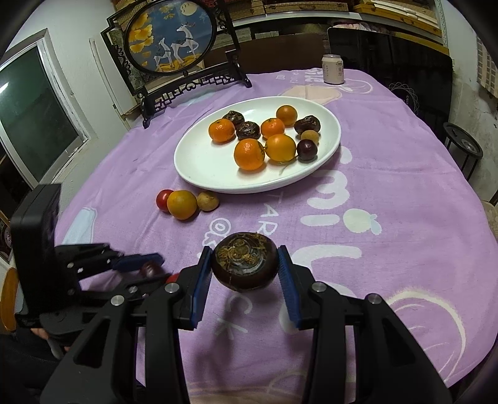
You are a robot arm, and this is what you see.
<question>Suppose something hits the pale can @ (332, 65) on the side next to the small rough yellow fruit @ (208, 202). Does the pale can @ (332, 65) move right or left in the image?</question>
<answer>right</answer>
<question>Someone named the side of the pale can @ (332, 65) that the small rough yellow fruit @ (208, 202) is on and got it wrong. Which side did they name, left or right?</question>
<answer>right</answer>
